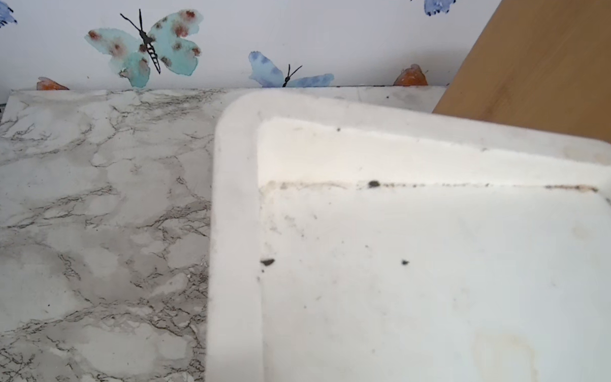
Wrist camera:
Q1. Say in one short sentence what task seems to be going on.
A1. The camera seems to be looking into a dirty white tray, perhaps to clean it or pick something up, but the exact task isn't clear.

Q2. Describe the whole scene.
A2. A white tray with raised edges and a few dark specks inside sits on a marble-patterned surface. Behind it is a white backdrop decorated with colourful butterflies, and a plain brown panel or board is at the upper right.

Q3. I need to know which is nearer the camera, the point at <462, 285> or the point at <356, 23>.
A3. The point at <462, 285>

Q4. Please report the distance between the lens and the white box near <440, 349>. A rough figure will do.
A4. 124 millimeters

Q5. Which one is farther, camera-wise: the point at <362, 241> or the point at <609, 264>?
A5. The point at <609, 264>

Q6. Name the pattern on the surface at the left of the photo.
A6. Grey and white marbling

Q7. What distance is the point at <97, 85> from the camera at? A rough figure will do.
A7. 469 millimeters

